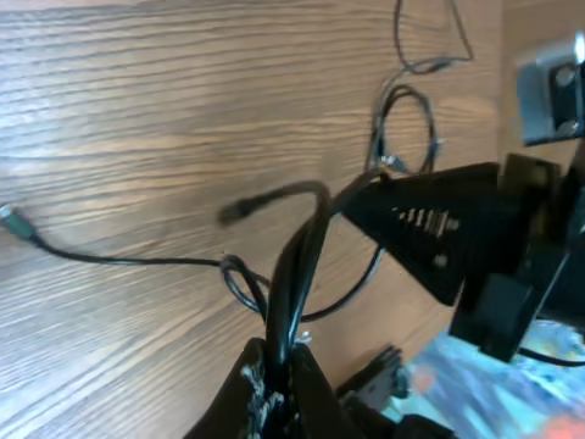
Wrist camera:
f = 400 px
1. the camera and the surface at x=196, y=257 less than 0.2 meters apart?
No.
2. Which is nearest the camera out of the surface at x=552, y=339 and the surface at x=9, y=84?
The surface at x=9, y=84.
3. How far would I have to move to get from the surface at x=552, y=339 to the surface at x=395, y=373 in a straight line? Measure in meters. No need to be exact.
0.48 meters.
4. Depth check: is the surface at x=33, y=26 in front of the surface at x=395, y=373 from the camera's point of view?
Yes.
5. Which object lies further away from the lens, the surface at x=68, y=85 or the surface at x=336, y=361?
The surface at x=336, y=361.
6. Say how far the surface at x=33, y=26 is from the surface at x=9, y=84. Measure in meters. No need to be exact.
0.04 meters.
